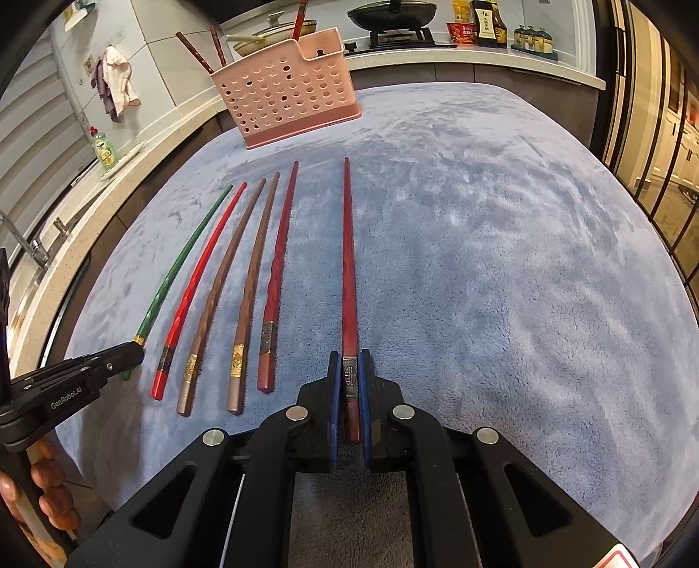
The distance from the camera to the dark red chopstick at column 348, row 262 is 16.0 cm.
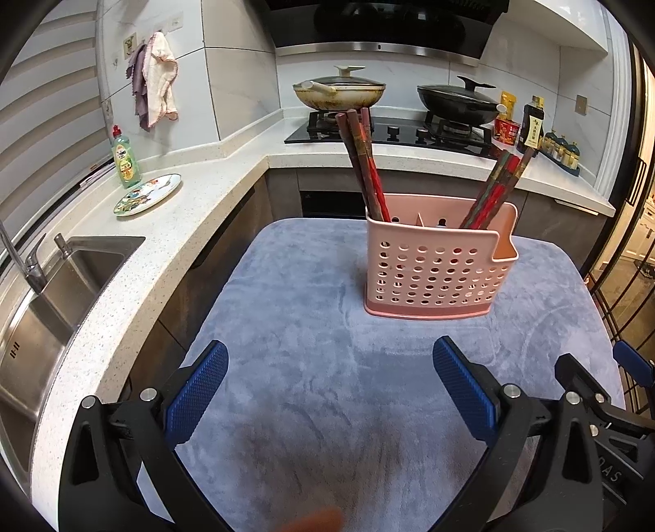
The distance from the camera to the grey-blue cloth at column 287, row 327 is 31.7 cm.
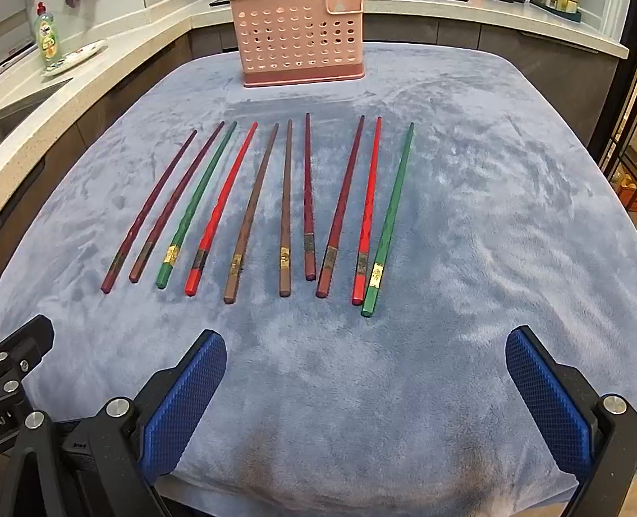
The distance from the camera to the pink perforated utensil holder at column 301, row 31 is 40.4 cm.
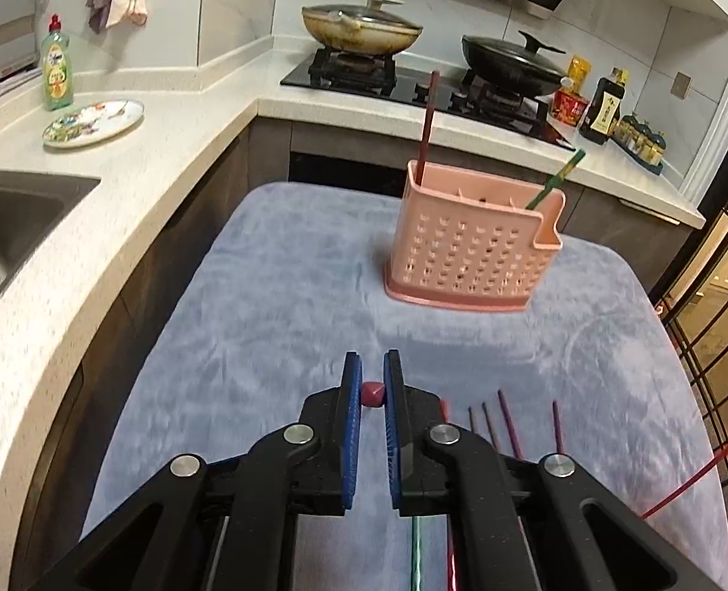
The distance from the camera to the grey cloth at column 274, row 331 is 36.7 cm.
